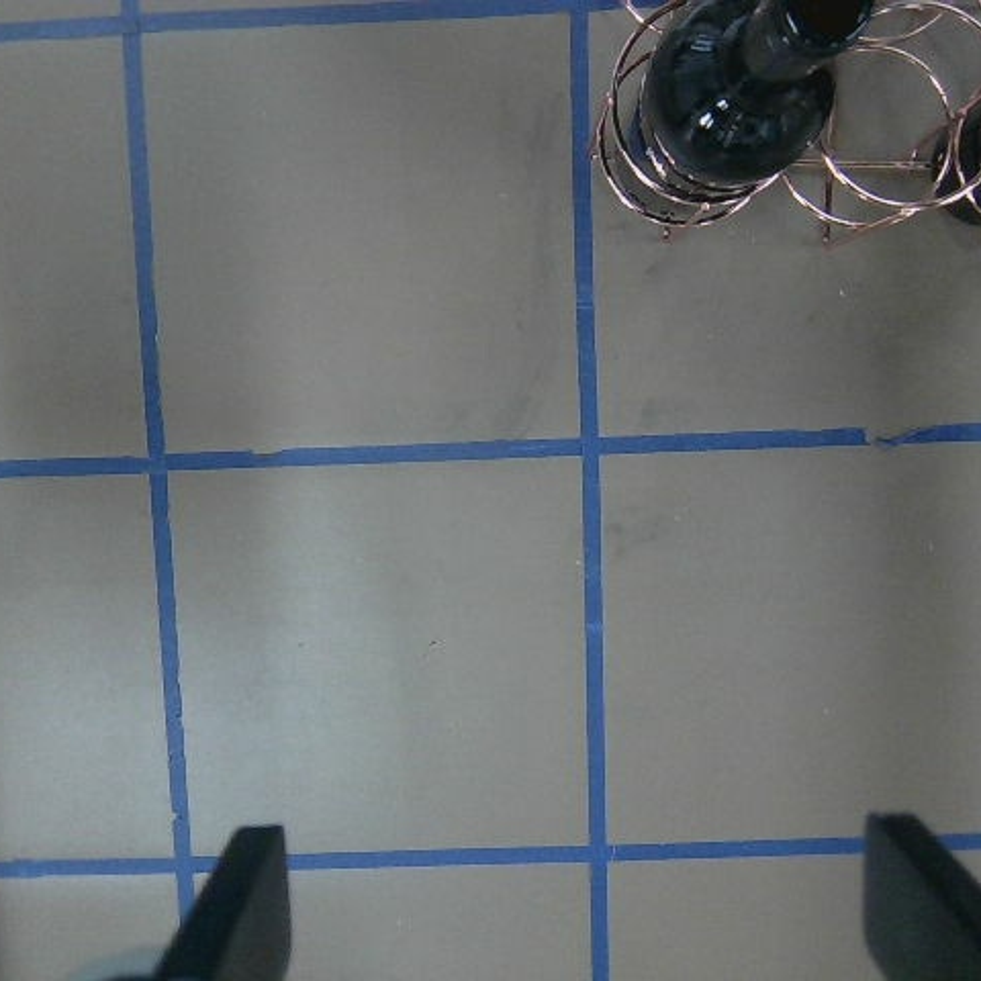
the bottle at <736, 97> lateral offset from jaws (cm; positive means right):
+7
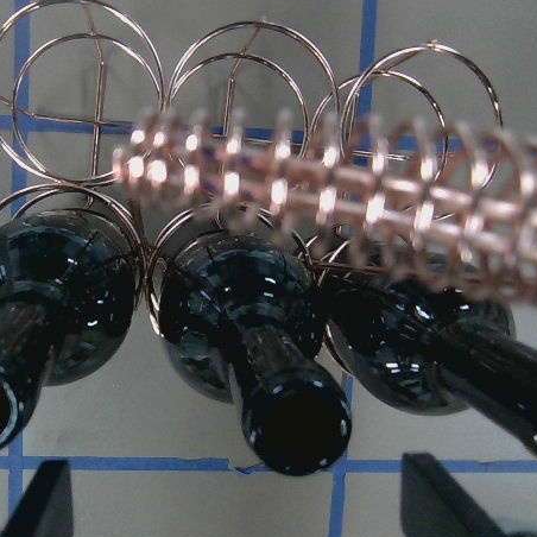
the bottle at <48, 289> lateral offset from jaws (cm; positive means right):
-6
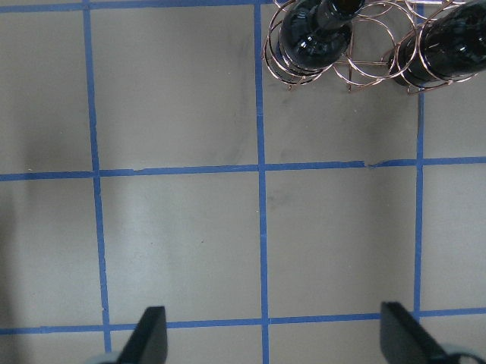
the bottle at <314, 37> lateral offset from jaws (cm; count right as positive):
+5
